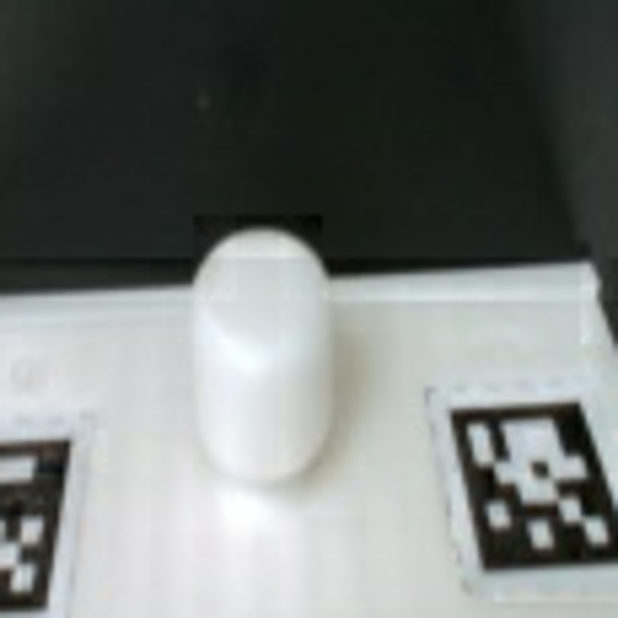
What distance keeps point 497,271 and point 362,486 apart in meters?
0.040

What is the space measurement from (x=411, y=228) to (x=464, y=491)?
3.1cm

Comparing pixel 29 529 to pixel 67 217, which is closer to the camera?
pixel 29 529

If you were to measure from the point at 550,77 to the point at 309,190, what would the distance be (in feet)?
0.128

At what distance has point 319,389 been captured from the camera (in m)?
0.109

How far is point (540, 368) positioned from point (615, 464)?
1.5cm

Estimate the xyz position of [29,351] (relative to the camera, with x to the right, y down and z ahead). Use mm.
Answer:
(-43, 4, 131)

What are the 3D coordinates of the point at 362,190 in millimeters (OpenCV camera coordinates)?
(9, -11, 138)

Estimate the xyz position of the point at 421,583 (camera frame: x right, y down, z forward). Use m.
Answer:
(0.015, 0.020, 0.110)

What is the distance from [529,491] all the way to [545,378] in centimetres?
1.6

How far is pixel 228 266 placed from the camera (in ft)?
0.363

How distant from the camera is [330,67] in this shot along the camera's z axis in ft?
0.428

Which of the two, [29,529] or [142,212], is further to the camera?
[142,212]

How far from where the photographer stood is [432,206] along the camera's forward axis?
140 millimetres

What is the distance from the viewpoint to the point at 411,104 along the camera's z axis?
5.26 inches

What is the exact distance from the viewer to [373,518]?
115mm

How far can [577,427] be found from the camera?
126 mm

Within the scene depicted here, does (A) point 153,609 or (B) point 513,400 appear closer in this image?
(A) point 153,609

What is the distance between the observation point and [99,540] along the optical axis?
112 mm

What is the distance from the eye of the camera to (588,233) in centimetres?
14.4

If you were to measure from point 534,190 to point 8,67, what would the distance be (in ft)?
0.274
